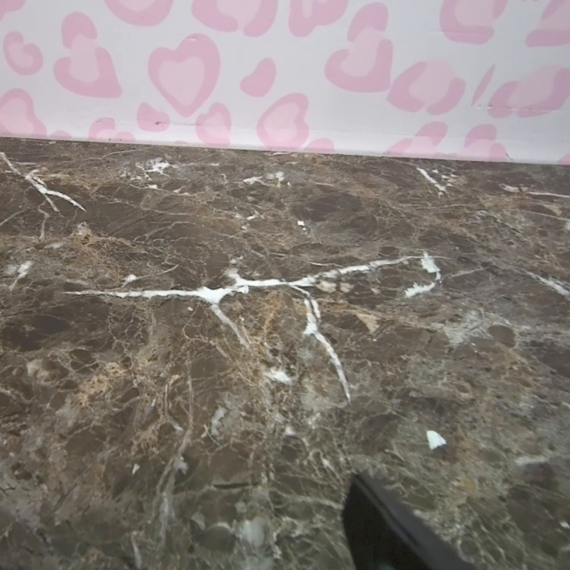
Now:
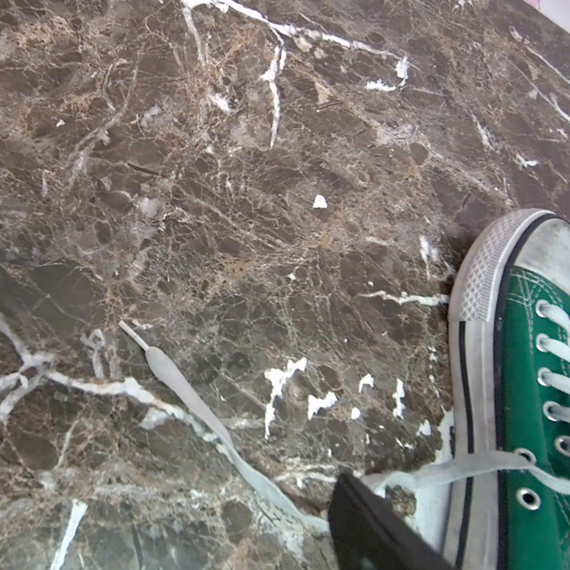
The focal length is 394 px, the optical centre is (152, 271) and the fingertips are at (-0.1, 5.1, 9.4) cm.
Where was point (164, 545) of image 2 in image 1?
out of view
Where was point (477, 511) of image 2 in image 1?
out of view
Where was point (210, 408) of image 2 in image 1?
out of view
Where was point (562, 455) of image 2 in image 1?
out of view
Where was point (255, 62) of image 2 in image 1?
[292, 322]
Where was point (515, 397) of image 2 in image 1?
out of view
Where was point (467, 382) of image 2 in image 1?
out of view
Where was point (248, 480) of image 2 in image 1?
out of view
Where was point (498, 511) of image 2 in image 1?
out of view
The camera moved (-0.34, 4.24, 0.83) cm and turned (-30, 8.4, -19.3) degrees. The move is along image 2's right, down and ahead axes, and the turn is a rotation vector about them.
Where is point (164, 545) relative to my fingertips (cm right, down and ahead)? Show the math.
Same point in image 1: out of view, so can't triangulate
Estimated depth ≈ 17.2 cm
Right of the camera ≈ 0.6 cm
Down from the camera ≈ 11.2 cm
Offset = (right, down, depth) - fingertips = (0.6, 11.2, 17.2) - (-0.1, 5.1, 9.4) = (0.7, 6.1, 7.8) cm
Between the fingers? no
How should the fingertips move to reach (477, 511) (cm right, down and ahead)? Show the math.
Same point in image 1: out of view, so can't triangulate
Estimated depth ≈ 20.7 cm
Right of the camera ≈ 17.2 cm
Down from the camera ≈ 11.8 cm
Offset = (right, down, depth) - fingertips = (17.2, 11.8, 20.7) - (-0.1, 5.1, 9.4) = (17.3, 6.7, 11.3) cm
Between the fingers? no
